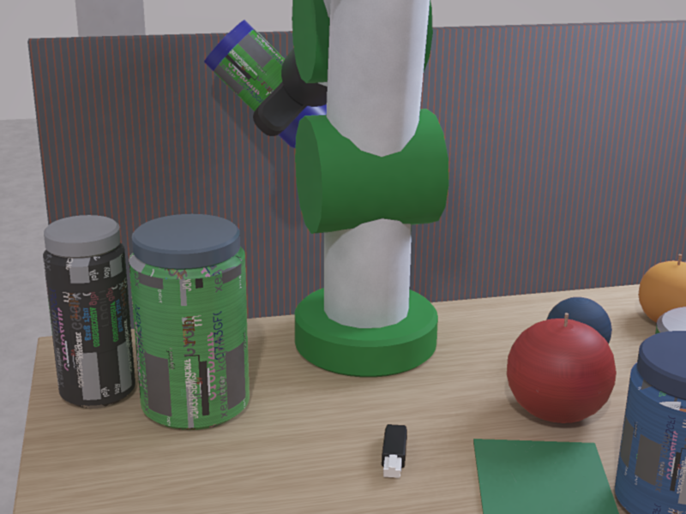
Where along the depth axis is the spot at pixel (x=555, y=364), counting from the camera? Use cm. Roughly 72.0 cm
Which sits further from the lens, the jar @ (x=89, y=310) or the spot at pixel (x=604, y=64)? The spot at pixel (x=604, y=64)
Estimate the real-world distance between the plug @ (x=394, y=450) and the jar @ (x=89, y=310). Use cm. Roughly 25.0 cm
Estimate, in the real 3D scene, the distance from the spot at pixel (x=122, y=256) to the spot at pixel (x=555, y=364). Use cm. Roughly 33.5 cm
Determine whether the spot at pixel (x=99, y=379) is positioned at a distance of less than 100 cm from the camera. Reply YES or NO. YES
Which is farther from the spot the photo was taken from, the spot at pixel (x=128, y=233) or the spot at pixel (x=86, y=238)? The spot at pixel (x=128, y=233)
